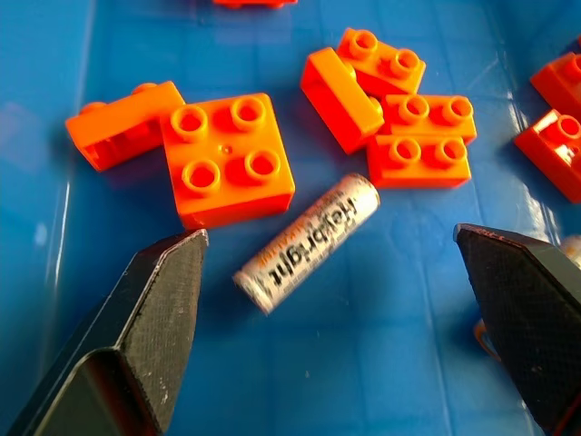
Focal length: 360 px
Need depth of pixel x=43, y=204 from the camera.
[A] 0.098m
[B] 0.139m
A

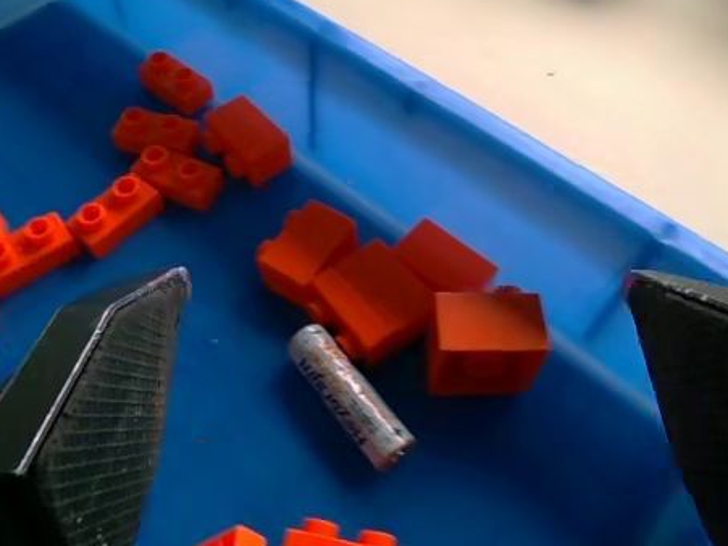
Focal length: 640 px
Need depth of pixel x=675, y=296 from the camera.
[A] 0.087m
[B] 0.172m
A

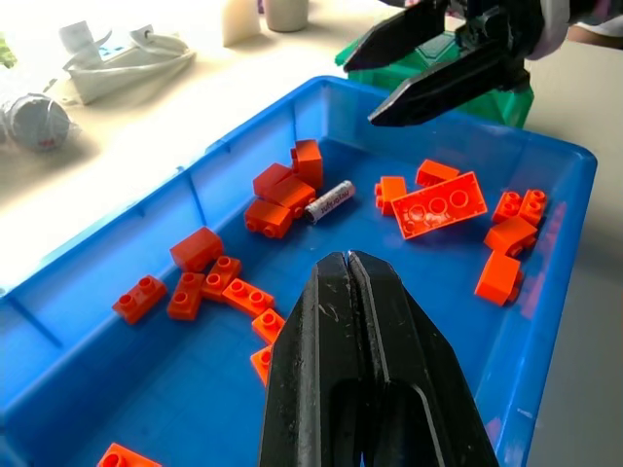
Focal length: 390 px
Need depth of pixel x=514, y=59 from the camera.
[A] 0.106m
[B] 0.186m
B

